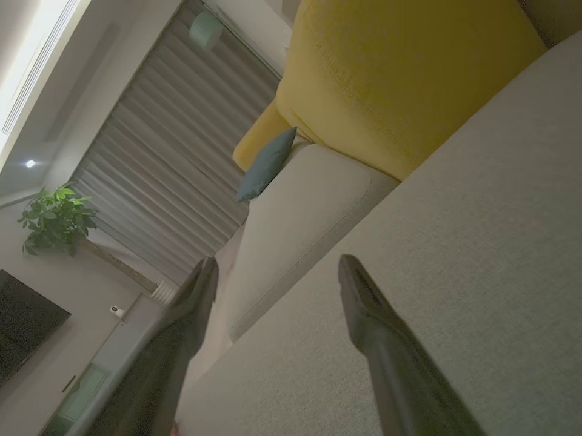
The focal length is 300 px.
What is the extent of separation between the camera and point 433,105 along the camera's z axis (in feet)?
1.740

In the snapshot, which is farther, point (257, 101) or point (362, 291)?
point (257, 101)

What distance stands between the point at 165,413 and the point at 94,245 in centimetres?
403.8

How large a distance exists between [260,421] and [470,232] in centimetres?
28.1

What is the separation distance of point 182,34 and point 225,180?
1.679 metres

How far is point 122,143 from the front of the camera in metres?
3.684

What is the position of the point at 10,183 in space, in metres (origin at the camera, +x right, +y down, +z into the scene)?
(-3.223, -0.404, 3.210)

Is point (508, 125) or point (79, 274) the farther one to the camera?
point (79, 274)

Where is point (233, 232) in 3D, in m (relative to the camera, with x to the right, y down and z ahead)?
(-0.801, 0.199, 4.088)

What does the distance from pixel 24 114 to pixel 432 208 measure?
12.194 feet

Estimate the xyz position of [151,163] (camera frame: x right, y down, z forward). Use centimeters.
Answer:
(-177.4, -69.9, 377.2)

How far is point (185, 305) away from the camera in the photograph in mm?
81

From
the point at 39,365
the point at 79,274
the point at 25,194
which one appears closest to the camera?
the point at 39,365

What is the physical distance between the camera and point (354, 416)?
0.735ft

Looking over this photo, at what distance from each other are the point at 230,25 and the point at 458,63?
332.2cm

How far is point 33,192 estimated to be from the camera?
353.2 centimetres

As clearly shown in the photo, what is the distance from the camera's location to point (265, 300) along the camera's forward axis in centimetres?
68.8

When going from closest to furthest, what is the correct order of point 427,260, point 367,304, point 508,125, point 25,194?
1. point 367,304
2. point 427,260
3. point 508,125
4. point 25,194

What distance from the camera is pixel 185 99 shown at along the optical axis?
141.30 inches

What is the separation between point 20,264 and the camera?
2688 mm

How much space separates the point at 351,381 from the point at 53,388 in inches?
115.29

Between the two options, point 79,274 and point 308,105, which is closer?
point 308,105

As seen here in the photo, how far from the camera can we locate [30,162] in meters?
3.301
